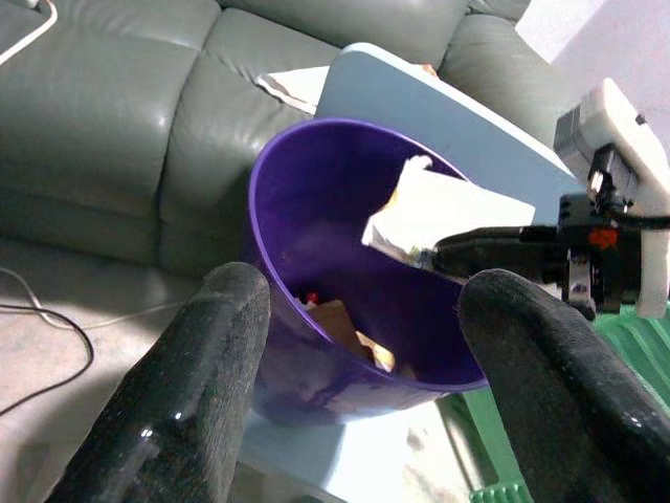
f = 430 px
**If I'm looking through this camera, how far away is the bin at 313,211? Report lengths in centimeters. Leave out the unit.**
49.4

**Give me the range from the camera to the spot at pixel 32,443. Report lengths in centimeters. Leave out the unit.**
63.7

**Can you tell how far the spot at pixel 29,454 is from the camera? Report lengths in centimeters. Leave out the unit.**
62.8

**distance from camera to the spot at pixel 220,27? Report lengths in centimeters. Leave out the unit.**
77.1

